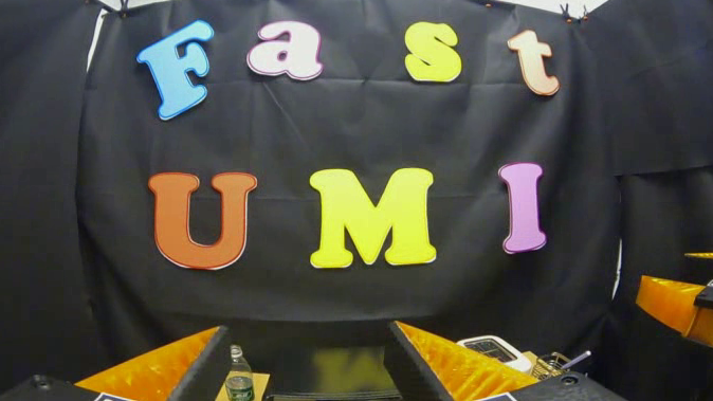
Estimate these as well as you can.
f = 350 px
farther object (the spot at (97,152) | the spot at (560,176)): the spot at (560,176)
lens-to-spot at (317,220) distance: 84.7 centimeters
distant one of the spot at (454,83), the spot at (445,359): the spot at (454,83)
